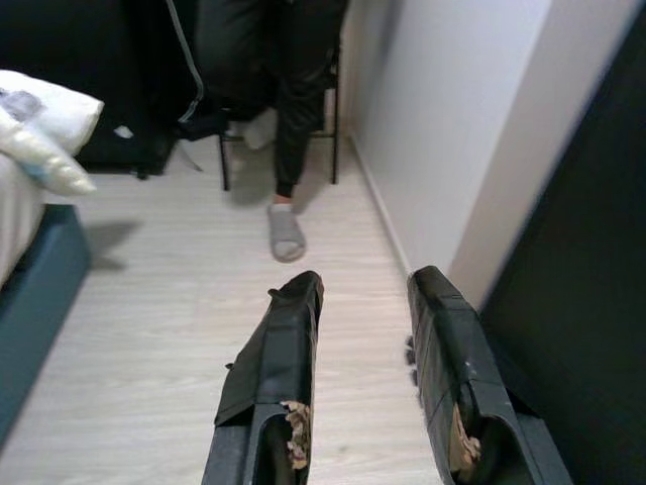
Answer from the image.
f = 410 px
the spot at pixel (x=416, y=113)/the spot at pixel (x=552, y=175) farther from lens: the spot at pixel (x=416, y=113)
camera range to the spot at pixel (x=65, y=368): 90.8 cm
depth at the spot at pixel (x=117, y=415): 84.1 cm
